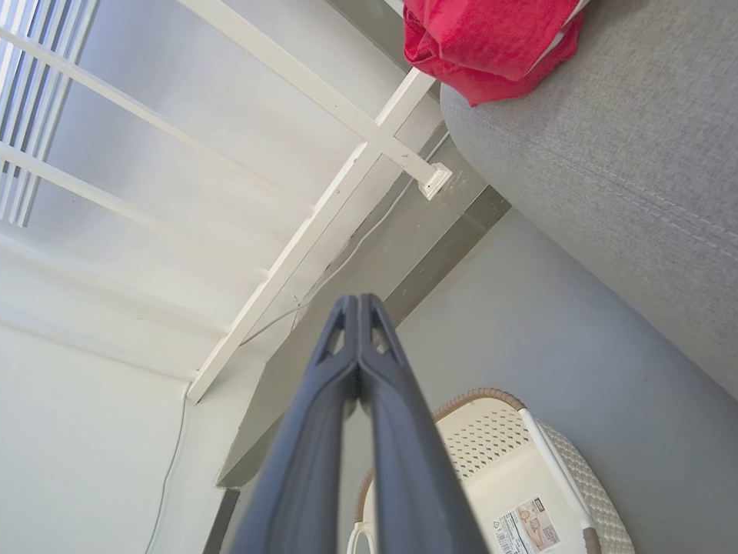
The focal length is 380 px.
Point (305, 23) sits 32.5 in from the camera.
The estimated depth of point (477, 446) from the camera is 20.0 in.
Relative to the camera, point (139, 491) sits at a depth of 37.5 in.
